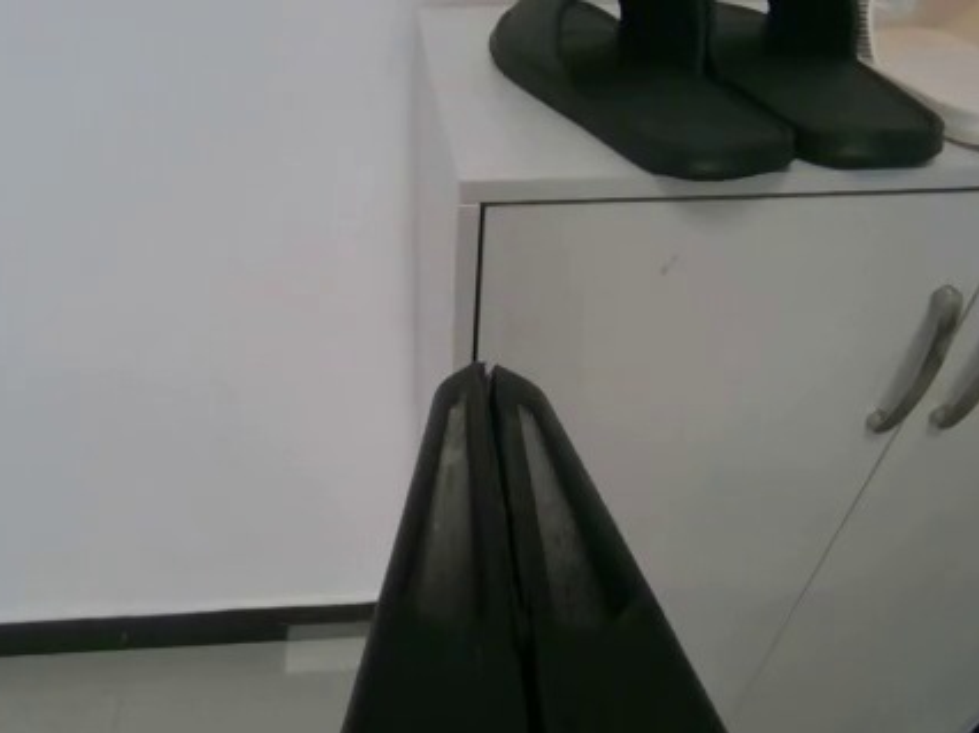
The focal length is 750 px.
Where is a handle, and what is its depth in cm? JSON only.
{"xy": [947, 299], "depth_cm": 33.9}
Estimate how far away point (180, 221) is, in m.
0.577
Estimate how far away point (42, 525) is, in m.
0.773
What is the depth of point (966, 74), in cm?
34.1
